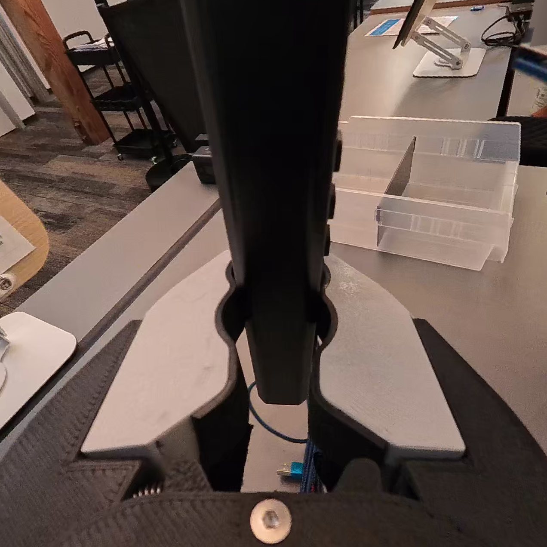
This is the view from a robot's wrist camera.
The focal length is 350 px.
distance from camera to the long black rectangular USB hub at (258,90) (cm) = 5.5
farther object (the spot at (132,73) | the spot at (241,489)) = spot at (132,73)
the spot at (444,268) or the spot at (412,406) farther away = spot at (444,268)
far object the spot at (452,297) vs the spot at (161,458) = spot at (452,297)
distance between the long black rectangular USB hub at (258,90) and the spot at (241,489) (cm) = 34.3
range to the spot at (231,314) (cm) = 10.0
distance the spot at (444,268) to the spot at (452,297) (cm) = 5.0
